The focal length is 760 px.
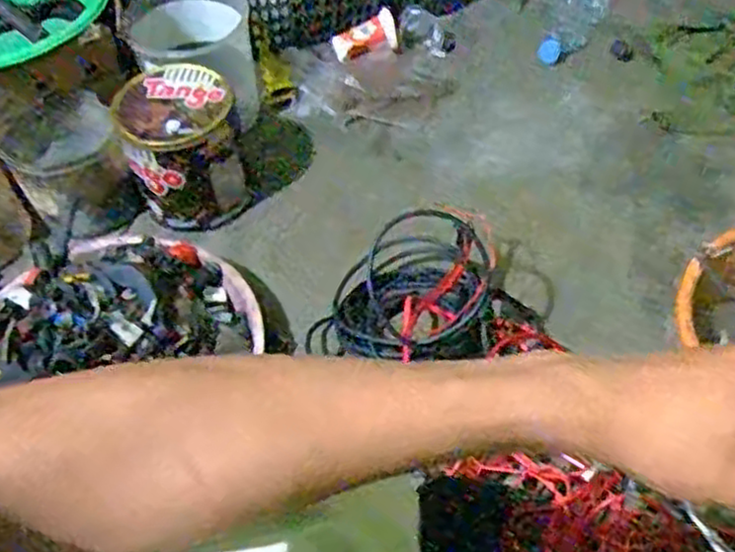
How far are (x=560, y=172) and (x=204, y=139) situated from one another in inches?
20.37

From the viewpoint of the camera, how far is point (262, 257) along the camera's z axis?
1.07 m

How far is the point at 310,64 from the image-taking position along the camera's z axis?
1154 millimetres

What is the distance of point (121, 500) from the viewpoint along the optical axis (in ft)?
0.86

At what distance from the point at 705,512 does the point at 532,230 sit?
0.47m

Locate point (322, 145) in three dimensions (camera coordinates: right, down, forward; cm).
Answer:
(-6.4, -18.6, 109.4)

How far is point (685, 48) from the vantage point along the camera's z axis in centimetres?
114.1

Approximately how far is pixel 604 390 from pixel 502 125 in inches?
36.21

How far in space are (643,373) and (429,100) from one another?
928mm

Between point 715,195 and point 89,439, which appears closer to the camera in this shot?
point 89,439

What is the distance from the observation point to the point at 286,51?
1.15 meters

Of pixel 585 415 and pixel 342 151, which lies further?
pixel 342 151

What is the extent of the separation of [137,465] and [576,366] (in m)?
0.17

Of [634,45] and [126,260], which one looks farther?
[634,45]

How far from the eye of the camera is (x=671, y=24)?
45.70 inches

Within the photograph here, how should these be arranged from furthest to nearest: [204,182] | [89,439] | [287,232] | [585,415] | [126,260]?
[287,232]
[204,182]
[126,260]
[585,415]
[89,439]

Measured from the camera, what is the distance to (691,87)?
1126 mm

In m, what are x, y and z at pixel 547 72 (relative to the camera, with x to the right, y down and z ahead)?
(0.281, -0.316, 1.184)

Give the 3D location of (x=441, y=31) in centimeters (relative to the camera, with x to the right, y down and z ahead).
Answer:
(11.8, -39.2, 122.2)

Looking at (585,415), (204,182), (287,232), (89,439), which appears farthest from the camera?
(287,232)

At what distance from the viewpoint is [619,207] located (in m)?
1.08

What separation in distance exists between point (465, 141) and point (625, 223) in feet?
0.87

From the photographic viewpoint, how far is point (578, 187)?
1106 mm
